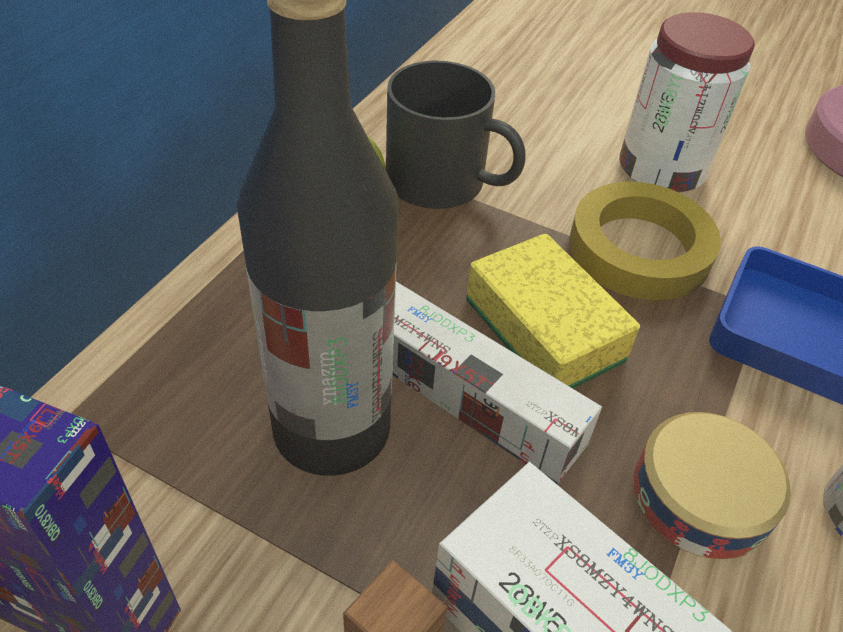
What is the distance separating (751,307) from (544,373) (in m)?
0.208

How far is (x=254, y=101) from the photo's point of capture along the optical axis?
1.051 meters

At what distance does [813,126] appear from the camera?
2.431ft

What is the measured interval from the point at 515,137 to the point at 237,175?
57.4 centimetres

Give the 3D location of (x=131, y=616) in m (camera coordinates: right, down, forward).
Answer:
(-0.137, 0.142, 0.371)

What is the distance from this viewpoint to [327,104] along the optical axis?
1.039ft

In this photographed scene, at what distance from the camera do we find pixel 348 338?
0.392 metres

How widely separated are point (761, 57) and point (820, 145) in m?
0.184

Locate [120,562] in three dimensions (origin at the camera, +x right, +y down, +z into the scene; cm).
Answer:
(-13.2, 10.8, 34.4)

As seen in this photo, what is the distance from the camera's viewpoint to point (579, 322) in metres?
0.527

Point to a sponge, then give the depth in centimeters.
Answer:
[551, 311], 53.3 centimeters

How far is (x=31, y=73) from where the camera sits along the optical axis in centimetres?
72.2

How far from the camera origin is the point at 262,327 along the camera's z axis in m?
0.402

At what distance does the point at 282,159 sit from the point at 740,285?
0.419 meters

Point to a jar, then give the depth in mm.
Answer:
(685,100), 621 mm

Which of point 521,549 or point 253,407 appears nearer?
point 521,549

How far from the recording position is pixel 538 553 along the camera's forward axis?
1.247 ft

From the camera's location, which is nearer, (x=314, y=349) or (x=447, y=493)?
(x=314, y=349)

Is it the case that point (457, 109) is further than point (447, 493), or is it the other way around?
point (457, 109)
